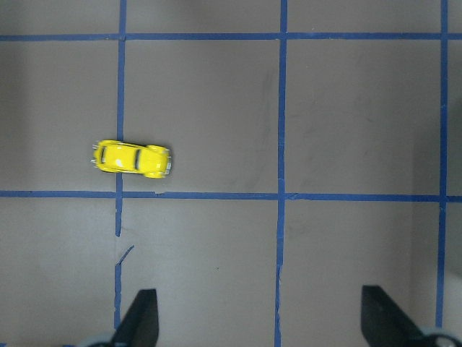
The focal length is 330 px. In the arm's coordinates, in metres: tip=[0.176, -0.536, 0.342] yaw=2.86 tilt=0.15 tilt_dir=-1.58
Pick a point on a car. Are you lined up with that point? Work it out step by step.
Car: pixel (114, 155)
Where the gripper would land: (251, 223)
Offset right in the image ≈ -0.196 m
Offset up in the image ≈ 0.103 m
Image right, in the arm's axes = (cos(yaw), sin(yaw)) = (cos(2.86), sin(2.86)) = (-0.961, 0.278)
Image up, in the arm's axes = (-sin(yaw), cos(yaw)) = (-0.278, -0.961)
Move = offset right × image right + offset up × image up = -0.196 × (-0.961, 0.278) + 0.103 × (-0.278, -0.961) = (0.160, -0.153) m
New position = tip + move = (0.176, -0.536) + (0.160, -0.153) = (0.336, -0.689) m
Length of the move = √(0.160² + (-0.153)²) = 0.221 m
Lined up (within 0.02 m)? 0.221 ≥ 0.02, so no
